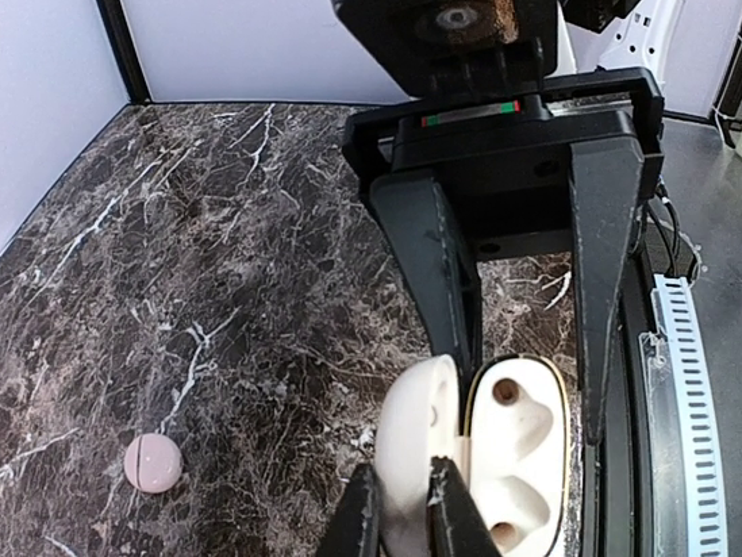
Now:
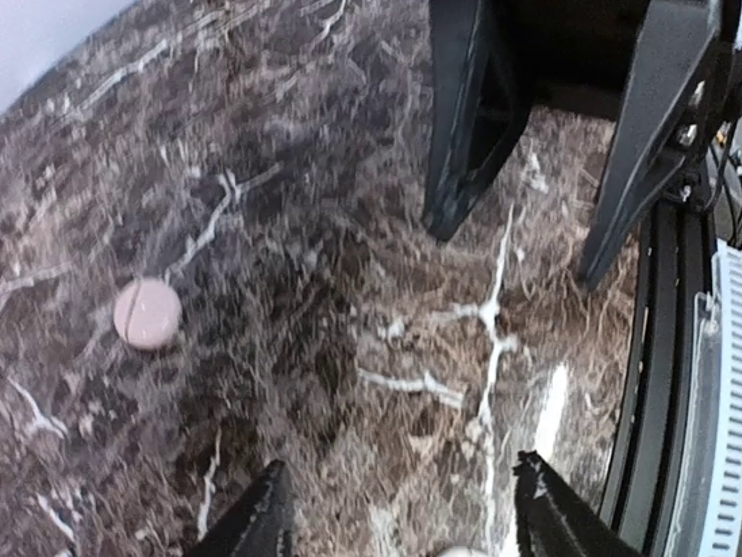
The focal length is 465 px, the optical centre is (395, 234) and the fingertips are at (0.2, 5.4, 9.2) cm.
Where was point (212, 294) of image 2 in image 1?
[204, 435]
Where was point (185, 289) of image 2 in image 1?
[180, 436]
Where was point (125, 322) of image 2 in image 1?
[135, 473]
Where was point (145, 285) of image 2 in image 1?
[145, 438]
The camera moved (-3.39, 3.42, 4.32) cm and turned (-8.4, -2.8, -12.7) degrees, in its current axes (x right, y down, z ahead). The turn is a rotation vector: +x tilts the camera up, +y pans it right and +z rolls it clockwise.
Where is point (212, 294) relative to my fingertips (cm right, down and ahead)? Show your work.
In image 1: (204, 435)
Lens distortion: too large to triangulate
Depth by eye ≈ 31.0 cm
Right of the camera ≈ -13.0 cm
Down from the camera ≈ 4.2 cm
From the fingertips = (right, down, depth) − fingertips = (-13.0, 4.2, 31.0) − (0.2, 5.4, 9.2) = (-13.2, -1.2, 21.8) cm
Between the fingers? no
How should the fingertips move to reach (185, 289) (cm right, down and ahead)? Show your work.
In image 1: (180, 436)
Lens distortion: too large to triangulate
Depth by eye ≈ 31.0 cm
Right of the camera ≈ -15.1 cm
Down from the camera ≈ 4.0 cm
From the fingertips = (right, down, depth) − fingertips = (-15.1, 4.0, 31.0) − (0.2, 5.4, 9.2) = (-15.3, -1.4, 21.8) cm
Between the fingers? no
